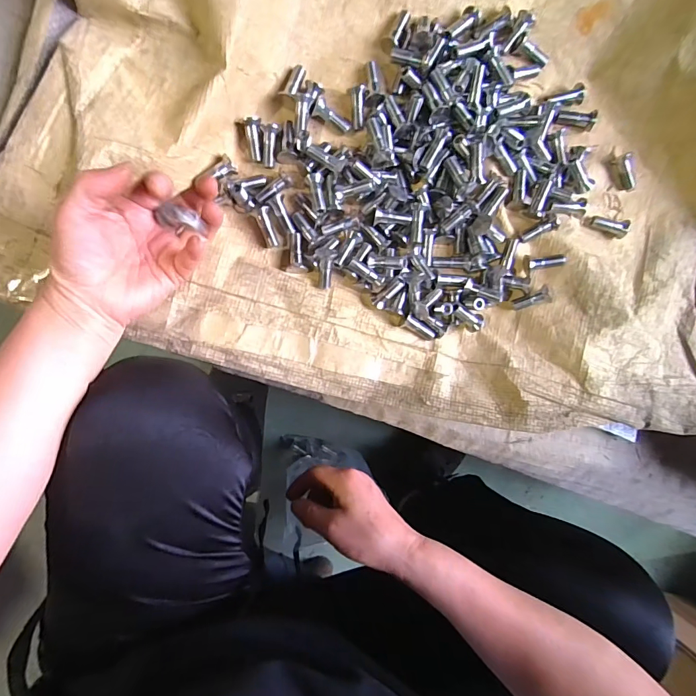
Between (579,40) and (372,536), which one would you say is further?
(579,40)

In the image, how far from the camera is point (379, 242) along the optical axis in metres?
0.385

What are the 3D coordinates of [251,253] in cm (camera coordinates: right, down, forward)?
(-8.8, -8.7, 37.3)

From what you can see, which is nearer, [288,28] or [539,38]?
[288,28]

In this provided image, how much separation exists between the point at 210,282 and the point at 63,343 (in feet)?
0.390

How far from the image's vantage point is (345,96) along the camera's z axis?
1.244ft

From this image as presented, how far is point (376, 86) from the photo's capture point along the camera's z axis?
0.373 m

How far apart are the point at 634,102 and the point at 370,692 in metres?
0.545

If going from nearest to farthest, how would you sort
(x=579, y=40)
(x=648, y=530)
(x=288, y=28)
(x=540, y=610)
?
1. (x=540, y=610)
2. (x=288, y=28)
3. (x=579, y=40)
4. (x=648, y=530)

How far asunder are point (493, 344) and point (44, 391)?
36.4 centimetres

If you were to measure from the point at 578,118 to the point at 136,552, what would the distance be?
0.545 metres

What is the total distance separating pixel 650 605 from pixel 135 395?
430mm

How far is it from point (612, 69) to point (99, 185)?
477mm

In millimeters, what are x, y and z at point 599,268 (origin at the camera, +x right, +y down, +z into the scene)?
(242, -77, 392)

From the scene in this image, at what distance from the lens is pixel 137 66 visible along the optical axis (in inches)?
12.92

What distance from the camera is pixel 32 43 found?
0.320 m

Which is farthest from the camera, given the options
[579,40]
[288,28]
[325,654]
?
[579,40]

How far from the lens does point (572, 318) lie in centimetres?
39.1

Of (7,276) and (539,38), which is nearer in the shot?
(7,276)

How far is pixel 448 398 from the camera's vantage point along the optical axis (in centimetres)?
37.9

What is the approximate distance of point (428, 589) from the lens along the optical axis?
0.307 meters

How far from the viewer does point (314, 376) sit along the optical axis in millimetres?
377

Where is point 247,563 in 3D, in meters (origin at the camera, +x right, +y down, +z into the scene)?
(-0.096, 0.207, 0.391)
